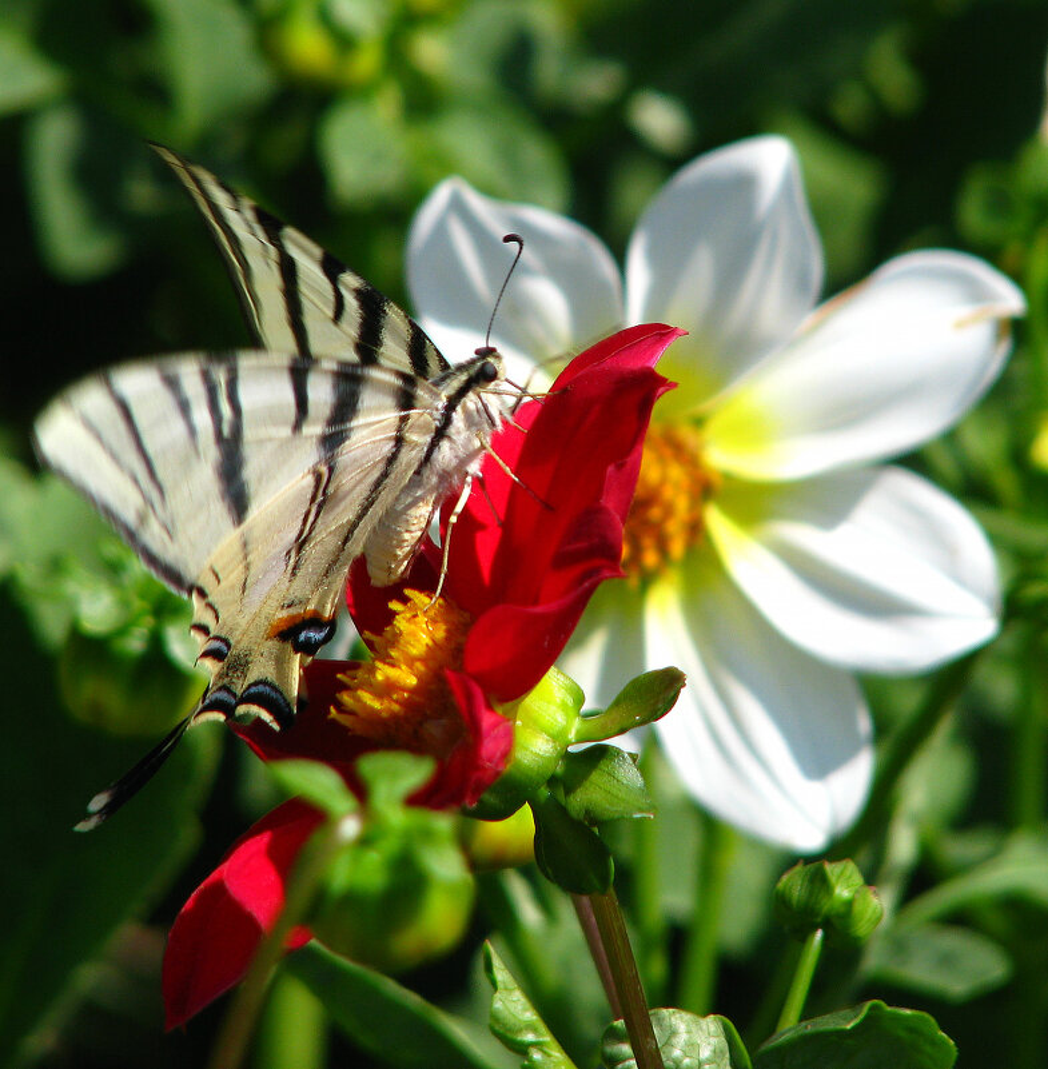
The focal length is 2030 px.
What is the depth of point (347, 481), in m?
0.208
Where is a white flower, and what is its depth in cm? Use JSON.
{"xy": [754, 463], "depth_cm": 21.5}
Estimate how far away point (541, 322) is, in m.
0.226
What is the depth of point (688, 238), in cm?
21.9
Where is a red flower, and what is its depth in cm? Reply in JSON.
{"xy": [501, 641], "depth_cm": 16.3}
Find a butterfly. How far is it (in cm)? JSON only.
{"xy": [275, 461], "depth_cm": 19.7}
